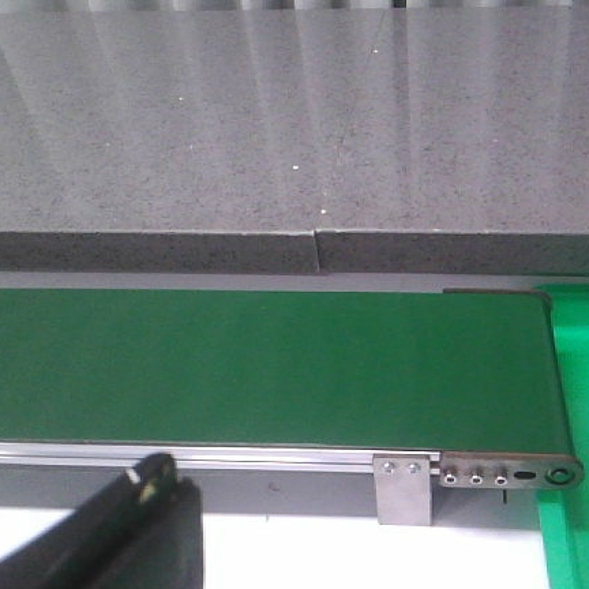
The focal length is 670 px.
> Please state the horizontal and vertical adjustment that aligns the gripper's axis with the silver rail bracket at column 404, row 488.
0.1 cm right, 17.0 cm down
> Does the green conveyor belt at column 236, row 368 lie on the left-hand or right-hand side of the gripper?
left
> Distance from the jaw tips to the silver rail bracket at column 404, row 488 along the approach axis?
~24.2 cm
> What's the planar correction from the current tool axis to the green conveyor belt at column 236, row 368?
11.0 cm left, 12.1 cm down
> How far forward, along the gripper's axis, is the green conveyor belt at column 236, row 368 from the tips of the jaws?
~30.4 cm
